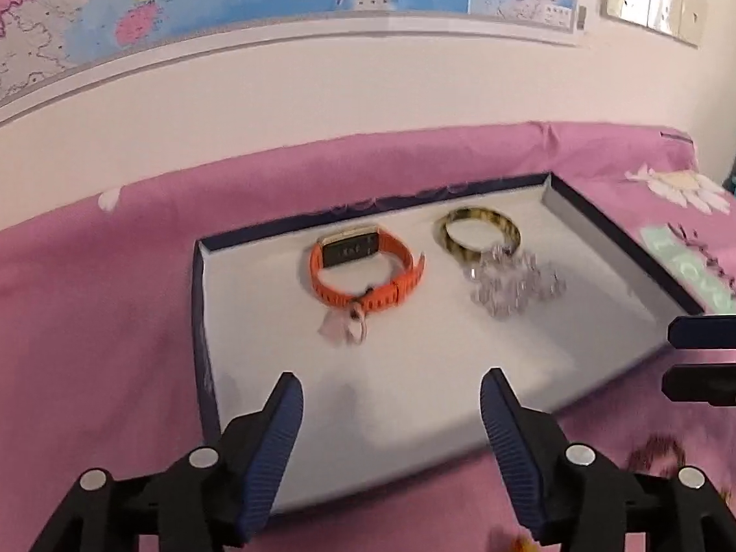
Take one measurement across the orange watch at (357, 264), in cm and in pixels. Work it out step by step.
Actual size ≈ 6.4 cm
Opposite edges: (327, 236), (399, 303)
Size in the image = √((399 - 327)² + (303 - 236)²) = 98 px
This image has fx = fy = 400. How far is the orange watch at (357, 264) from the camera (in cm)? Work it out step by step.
Depth = focal length · actual size / size in the image = 400 · 6.4 / 98 = 26.1 cm
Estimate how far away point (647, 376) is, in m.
0.21
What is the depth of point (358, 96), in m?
0.32
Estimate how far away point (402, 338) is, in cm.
22.7
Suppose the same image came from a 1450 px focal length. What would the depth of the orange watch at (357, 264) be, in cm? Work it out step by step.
Depth = focal length · actual size / size in the image = 1450 · 6.4 / 98 = 94.7 cm
